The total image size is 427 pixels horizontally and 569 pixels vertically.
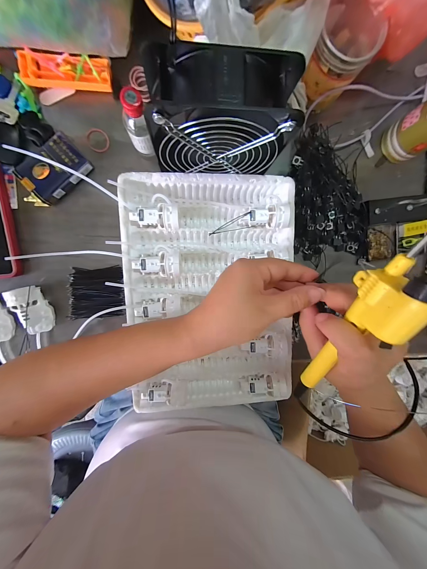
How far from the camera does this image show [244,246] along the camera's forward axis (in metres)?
0.34

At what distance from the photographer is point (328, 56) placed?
253 millimetres

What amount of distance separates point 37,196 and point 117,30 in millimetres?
229

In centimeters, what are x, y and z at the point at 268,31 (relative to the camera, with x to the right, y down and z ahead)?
(5.9, -26.9, 21.9)

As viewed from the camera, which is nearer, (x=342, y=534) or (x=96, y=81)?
(x=342, y=534)

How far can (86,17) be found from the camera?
0.23 metres

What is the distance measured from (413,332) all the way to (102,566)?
0.884 feet

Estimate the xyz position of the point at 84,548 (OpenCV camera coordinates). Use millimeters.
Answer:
(-97, 199, 155)

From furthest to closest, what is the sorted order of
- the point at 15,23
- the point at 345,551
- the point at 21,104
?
1. the point at 21,104
2. the point at 15,23
3. the point at 345,551

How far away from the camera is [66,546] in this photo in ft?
0.50

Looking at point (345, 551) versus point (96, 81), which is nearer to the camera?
point (345, 551)

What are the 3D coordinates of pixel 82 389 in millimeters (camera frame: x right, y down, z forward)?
(-120, 96, 188)

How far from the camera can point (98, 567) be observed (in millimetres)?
149

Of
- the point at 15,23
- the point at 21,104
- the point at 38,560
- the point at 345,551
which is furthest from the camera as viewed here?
the point at 21,104

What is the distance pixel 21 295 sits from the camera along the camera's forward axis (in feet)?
0.91

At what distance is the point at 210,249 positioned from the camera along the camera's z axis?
1.020 feet

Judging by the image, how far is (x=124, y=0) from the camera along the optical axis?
0.24m

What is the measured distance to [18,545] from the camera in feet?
0.47

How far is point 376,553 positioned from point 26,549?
28.3 centimetres

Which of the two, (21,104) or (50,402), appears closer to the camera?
(50,402)

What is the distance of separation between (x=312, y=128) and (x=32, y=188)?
413mm

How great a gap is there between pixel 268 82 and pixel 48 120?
14.79 inches

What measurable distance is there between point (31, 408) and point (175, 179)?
29.0 cm
